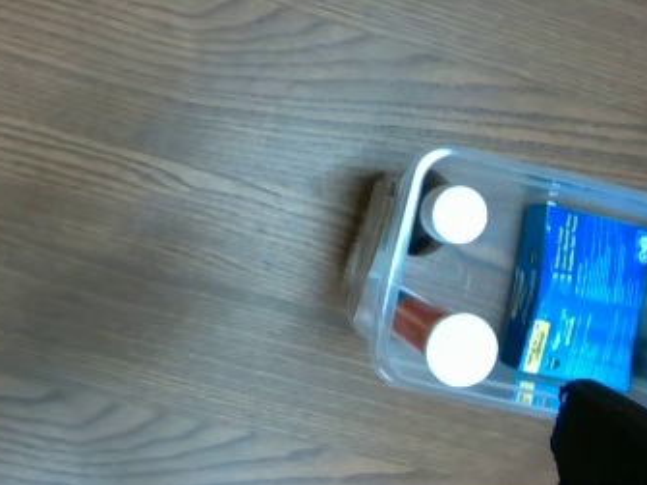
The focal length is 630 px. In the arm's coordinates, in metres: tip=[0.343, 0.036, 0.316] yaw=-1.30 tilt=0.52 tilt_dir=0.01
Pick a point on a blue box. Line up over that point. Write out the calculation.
Blue box: at (584, 252)
Spot straight below the gripper: (182, 250)
Gap right in the image ≈ 0.262 m
Gap up in the image ≈ 0.001 m
Image right, in the arm's axes = (cos(yaw), sin(yaw)) = (cos(-1.30), sin(-1.30)) = (0.267, -0.964)
Image up, in the arm's axes = (-sin(yaw), cos(yaw)) = (0.964, 0.267)
Move = gap right * image right + gap up * image up = 0.262 * (0.267, -0.964) + 0.001 * (0.964, 0.267) = (0.071, -0.252) m
Goal = tip + move = (0.343, 0.036) + (0.071, -0.252) = (0.414, -0.216) m
Distance to move = sqrt(0.071^2 + (-0.252)^2) = 0.262 m
Lined up before moving (within 0.02 m)? 0.262 >= 0.02, so no
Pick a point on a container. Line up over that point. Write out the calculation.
Container: at (458, 275)
Spot straight below the gripper: (182, 250)
Gap right in the image ≈ 0.191 m
Gap up in the image ≈ -0.018 m
Image right, in the arm's axes = (cos(yaw), sin(yaw)) = (cos(-1.30), sin(-1.30)) = (0.267, -0.964)
Image up, in the arm's axes = (-sin(yaw), cos(yaw)) = (0.964, 0.267)
Move = gap right * image right + gap up * image up = 0.191 * (0.267, -0.964) + (-0.018) * (0.964, 0.267) = (0.034, -0.189) m
Goal = tip + move = (0.343, 0.036) + (0.034, -0.189) = (0.377, -0.153) m
Distance to move = sqrt(0.034^2 + (-0.189)^2) = 0.192 m
Lined up before moving (within 0.02 m)? 0.192 >= 0.02, so no
